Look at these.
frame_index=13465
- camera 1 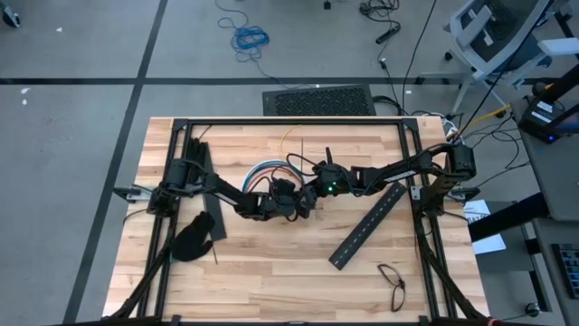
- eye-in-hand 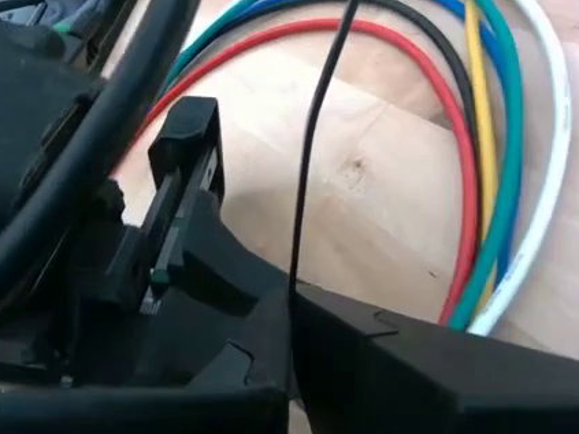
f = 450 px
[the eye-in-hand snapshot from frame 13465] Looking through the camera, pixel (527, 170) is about 15.6 centimeters away.
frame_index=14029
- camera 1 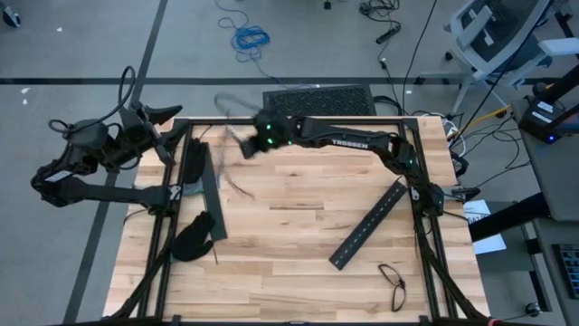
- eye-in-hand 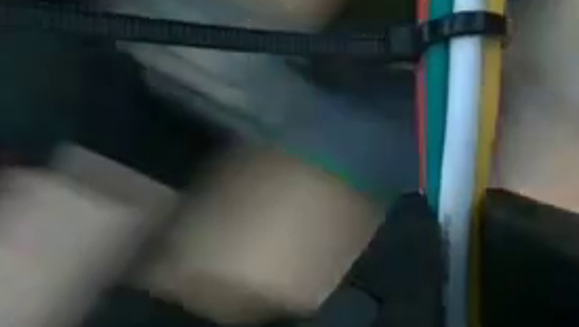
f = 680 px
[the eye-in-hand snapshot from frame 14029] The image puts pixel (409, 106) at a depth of 37.5 centimeters.
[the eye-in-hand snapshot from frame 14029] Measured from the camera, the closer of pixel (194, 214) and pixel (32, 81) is pixel (32, 81).
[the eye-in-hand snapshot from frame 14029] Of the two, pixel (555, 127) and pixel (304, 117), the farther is pixel (304, 117).
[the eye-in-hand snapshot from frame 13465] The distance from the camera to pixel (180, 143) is 16.3 centimeters.
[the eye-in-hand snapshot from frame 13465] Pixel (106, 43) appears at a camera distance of 34.8 centimeters.
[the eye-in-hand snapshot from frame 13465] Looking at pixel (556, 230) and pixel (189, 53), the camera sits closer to pixel (556, 230).
